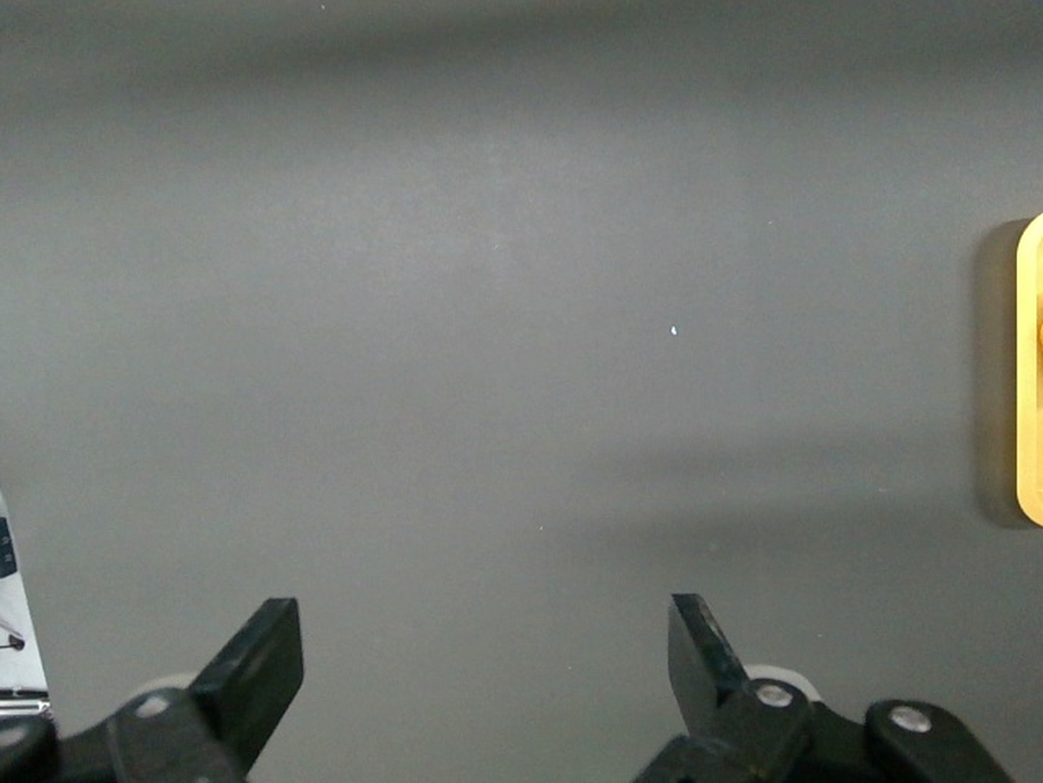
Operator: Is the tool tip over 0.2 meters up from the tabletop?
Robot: yes
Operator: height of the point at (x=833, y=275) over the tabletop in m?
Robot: 0.000
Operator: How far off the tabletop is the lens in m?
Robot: 0.570
